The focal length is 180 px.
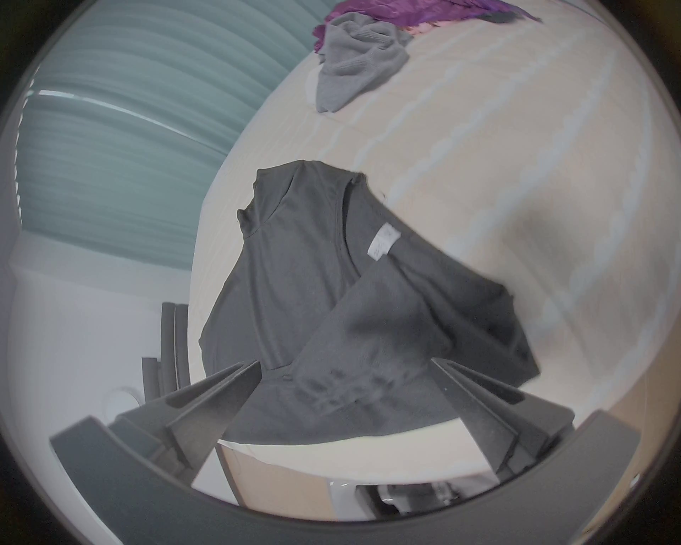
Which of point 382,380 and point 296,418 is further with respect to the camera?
point 296,418

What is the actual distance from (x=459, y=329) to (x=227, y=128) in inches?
65.33

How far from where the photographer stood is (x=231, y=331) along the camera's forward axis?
33.0 cm

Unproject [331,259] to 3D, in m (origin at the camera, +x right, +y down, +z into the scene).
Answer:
(-0.008, -0.013, 0.186)

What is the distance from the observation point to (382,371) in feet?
0.398

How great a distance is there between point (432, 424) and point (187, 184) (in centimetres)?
194.8

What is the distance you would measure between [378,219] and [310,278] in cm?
9.6

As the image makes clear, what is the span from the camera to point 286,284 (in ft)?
0.747

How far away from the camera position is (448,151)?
0.130m

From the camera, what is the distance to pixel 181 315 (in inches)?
67.65

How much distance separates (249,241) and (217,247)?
285mm

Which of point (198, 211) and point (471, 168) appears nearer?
point (471, 168)

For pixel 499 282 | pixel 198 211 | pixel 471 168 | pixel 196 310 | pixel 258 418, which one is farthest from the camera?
pixel 198 211

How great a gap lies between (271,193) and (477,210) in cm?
30.5

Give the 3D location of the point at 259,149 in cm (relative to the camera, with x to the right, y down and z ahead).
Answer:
(-24.4, -37.3, 46.6)

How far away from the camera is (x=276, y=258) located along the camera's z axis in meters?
0.253

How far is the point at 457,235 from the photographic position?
0.394 ft

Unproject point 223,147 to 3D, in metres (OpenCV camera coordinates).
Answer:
(-0.888, -0.955, 1.086)

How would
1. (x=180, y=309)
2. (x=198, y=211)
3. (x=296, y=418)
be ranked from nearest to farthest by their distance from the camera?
(x=296, y=418)
(x=198, y=211)
(x=180, y=309)

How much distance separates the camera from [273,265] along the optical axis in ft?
0.835

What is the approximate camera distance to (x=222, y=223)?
1.715 ft

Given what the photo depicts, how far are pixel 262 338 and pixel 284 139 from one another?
413 mm

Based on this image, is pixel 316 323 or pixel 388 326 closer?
pixel 388 326
